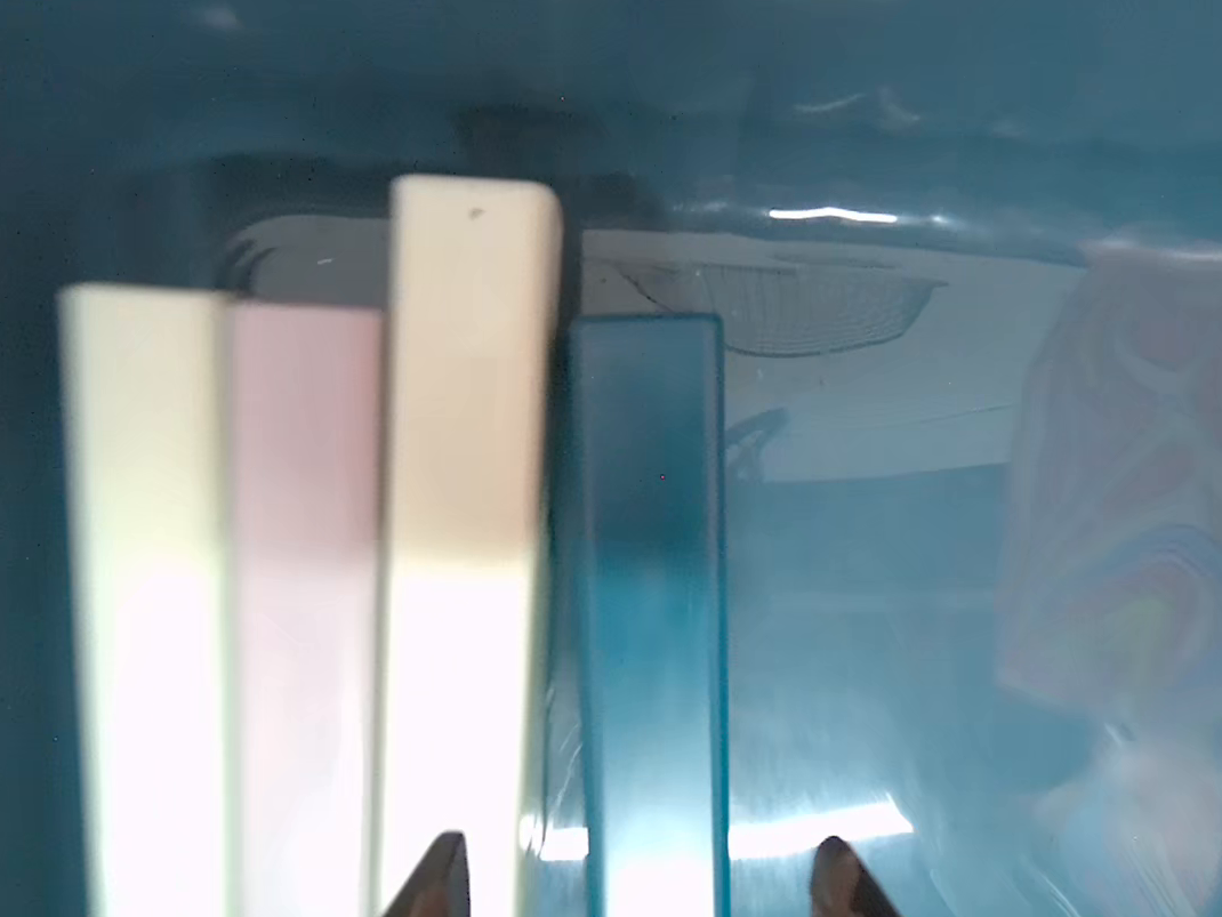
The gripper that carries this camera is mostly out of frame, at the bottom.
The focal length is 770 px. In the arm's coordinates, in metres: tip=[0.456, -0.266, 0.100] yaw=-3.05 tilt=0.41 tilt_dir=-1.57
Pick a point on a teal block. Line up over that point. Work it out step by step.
Teal block: at (654, 673)
Going straight down, the gripper lands at: (619, 725)
Gap right in the image ≈ 0.007 m
Gap up in the image ≈ 0.009 m
Image right, in the arm's axes = (cos(yaw), sin(yaw)) = (cos(-3.05), sin(-3.05)) = (-0.996, -0.091)
Image up, in the arm's axes = (-sin(yaw), cos(yaw)) = (0.091, -0.996)
Move = gap right × image right + gap up × image up = 0.007 × (-0.996, -0.091) + 0.009 × (0.091, -0.996) = (-0.006, -0.010) m
Target = tip + move = (0.456, -0.266) + (-0.006, -0.010) = (0.450, -0.276) m
Length of the move = √((-0.006)² + (-0.010)²) = 0.012 m
Lined up already (within 0.02 m)? 0.012 < 0.02, so yes
